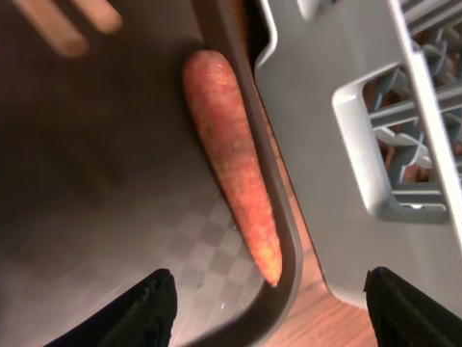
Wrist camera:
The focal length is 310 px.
Must the jaws be moved left so they line up with the carrot at (212,91)?
(1) Yes
(2) No
Answer: 1
find the forward offset of the carrot at (212,91) from the fingertips along the approach axis
(1) 3.3 in
(2) 1.6 in
(3) 0.4 in
(4) 0.7 in
Answer: 1
